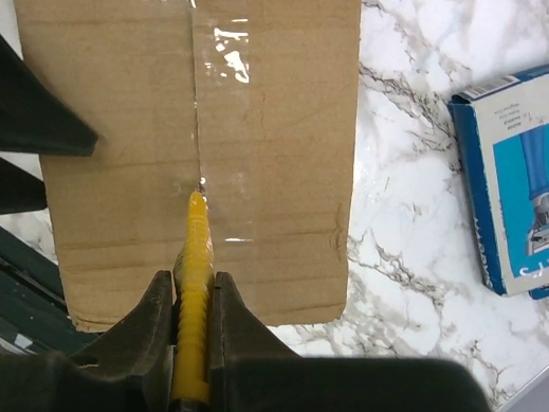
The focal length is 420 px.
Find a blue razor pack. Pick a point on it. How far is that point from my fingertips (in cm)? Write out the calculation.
Where the fingertips would meet: at (197, 279), depth ≈ 14.9 cm
Blue razor pack: at (501, 115), depth ≈ 33.8 cm
Forward = object depth - fingertip depth = 33.8 - 14.9 = 18.9 cm
Right of the fingertips ≈ 24.3 cm
Down from the fingertips ≈ -10.9 cm
Straight-line distance = √(forward² + right² + down²) = √(18.9² + 24.3² + (-10.9)²) = 32.7 cm
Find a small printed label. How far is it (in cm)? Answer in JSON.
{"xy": [476, 92], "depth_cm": 34.2}
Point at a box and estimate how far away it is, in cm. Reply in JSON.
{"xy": [213, 76], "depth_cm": 18.0}
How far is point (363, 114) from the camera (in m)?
0.363
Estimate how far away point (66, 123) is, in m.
0.169
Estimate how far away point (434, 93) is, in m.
0.360
